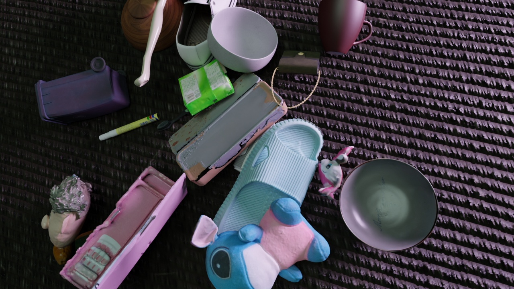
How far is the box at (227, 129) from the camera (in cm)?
68.0
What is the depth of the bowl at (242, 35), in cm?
70.9
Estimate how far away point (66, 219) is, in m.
0.66
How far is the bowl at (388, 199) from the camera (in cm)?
60.9
